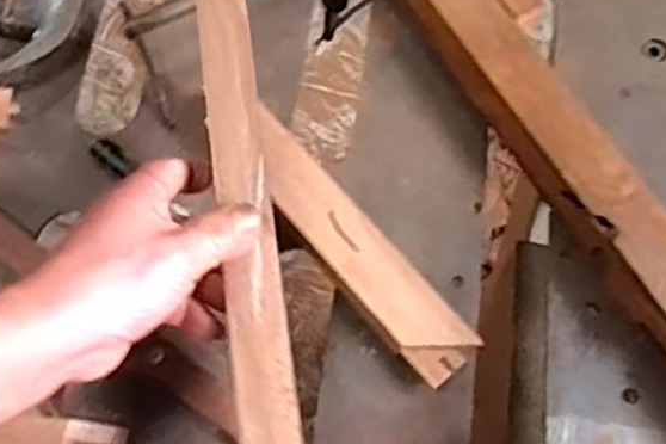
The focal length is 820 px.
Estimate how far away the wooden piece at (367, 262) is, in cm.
48.8
